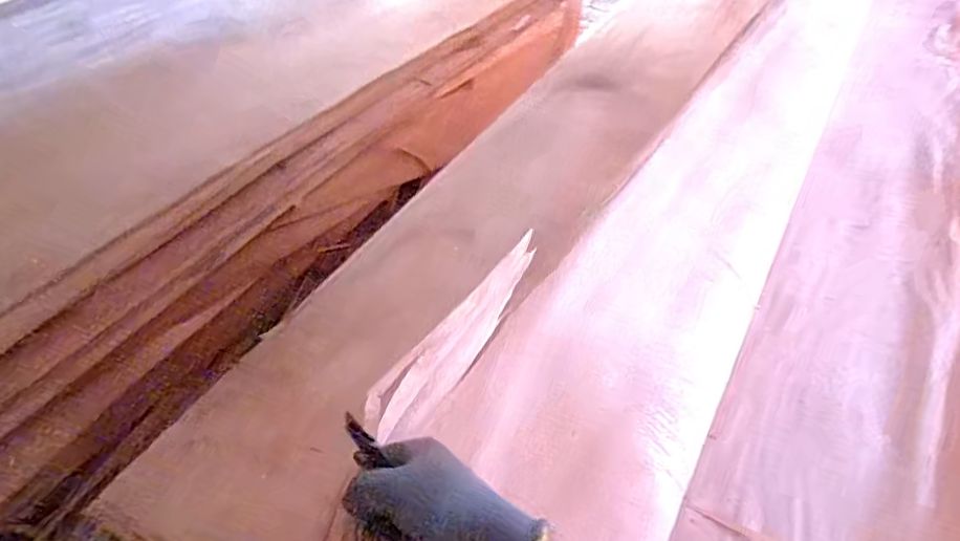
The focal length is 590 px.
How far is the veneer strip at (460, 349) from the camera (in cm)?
49.1
